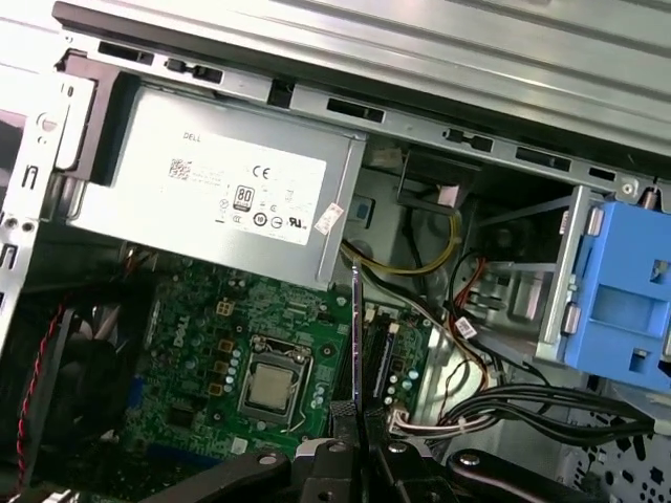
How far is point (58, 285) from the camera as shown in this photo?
223 millimetres

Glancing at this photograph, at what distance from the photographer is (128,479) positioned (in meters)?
0.29

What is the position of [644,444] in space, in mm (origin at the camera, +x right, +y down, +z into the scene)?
(220, 134, 292)

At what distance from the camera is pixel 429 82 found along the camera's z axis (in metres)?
0.19

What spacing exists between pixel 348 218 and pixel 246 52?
18.5cm

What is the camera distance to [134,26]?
0.19m

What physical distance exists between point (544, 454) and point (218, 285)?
1.040 feet

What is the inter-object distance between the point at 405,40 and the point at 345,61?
29 mm

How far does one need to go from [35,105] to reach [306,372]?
0.25 meters

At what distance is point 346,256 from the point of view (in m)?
0.35

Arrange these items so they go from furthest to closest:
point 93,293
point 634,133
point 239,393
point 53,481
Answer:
point 239,393 → point 53,481 → point 93,293 → point 634,133

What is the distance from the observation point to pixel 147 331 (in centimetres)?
34.3

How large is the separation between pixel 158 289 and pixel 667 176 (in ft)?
1.13

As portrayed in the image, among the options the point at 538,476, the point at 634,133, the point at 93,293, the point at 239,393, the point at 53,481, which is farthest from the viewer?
the point at 239,393

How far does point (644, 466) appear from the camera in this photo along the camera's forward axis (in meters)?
0.29

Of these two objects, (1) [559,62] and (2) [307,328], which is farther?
(2) [307,328]

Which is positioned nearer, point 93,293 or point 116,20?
point 116,20

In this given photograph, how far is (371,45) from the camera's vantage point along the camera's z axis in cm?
18.8

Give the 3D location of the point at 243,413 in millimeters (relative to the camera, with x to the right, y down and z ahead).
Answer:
(-73, 128, 337)

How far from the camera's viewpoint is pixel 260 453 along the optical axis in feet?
0.34

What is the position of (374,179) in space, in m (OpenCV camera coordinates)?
(0.035, -0.065, 0.357)

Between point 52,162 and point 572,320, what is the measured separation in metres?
0.26

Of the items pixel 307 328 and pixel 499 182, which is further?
pixel 307 328
